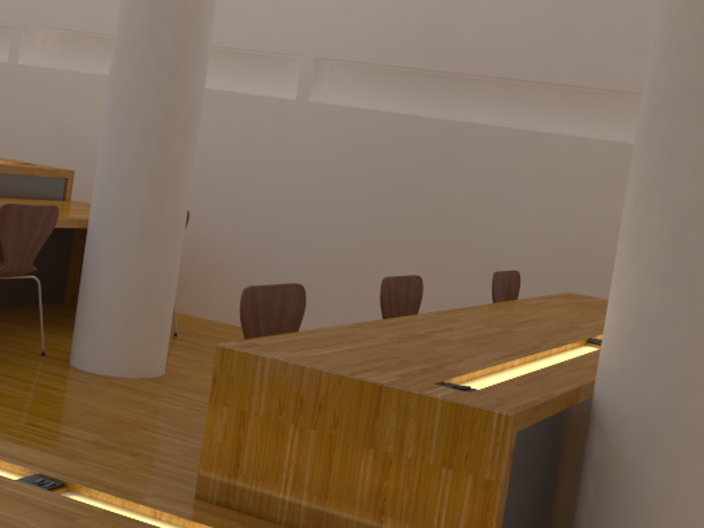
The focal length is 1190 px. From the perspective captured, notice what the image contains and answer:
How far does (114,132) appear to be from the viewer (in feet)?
16.9

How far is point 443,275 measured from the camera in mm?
6540

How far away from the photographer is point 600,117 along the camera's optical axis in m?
6.37

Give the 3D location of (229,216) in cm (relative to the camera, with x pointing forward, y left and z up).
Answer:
(712, 73, 29)

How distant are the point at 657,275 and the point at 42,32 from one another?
6047mm

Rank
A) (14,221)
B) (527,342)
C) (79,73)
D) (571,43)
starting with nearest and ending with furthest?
1. (527,342)
2. (14,221)
3. (571,43)
4. (79,73)

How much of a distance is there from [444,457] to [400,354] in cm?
54

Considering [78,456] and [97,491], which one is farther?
[78,456]

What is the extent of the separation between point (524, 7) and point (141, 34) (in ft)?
7.33

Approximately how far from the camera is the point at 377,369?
287 centimetres

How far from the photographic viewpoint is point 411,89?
6.84 m

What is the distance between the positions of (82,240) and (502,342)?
3.89 meters

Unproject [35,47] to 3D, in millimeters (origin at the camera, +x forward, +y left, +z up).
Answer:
(7937, 2125, 1455)

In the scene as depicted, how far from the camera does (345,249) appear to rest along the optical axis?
22.3 ft

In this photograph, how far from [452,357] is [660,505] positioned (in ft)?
2.21

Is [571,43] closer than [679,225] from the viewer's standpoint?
No

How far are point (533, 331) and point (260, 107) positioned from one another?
134 inches

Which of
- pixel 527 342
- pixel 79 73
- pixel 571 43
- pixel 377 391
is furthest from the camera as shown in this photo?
pixel 79 73

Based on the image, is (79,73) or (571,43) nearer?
(571,43)

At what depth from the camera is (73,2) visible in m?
7.61

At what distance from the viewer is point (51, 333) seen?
6013mm

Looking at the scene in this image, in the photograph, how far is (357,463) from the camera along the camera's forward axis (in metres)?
2.73

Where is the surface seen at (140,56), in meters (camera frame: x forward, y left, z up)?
(5.10, 0.91, 0.89)
